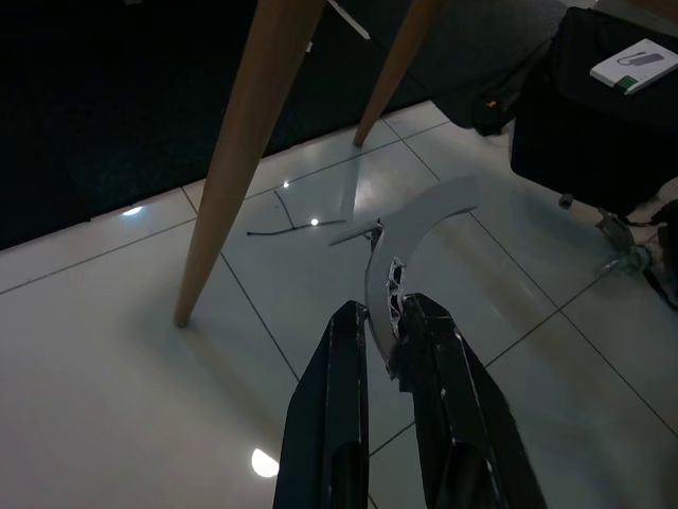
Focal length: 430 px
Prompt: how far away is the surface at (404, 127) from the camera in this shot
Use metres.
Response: 1.218 m

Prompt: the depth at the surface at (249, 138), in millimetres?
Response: 408 mm

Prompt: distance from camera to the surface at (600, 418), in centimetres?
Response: 83.9 cm

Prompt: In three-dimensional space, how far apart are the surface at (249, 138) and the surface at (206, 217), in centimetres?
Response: 13.4 cm

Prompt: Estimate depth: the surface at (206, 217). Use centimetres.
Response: 49.9 cm

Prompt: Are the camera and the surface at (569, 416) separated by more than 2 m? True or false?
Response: False

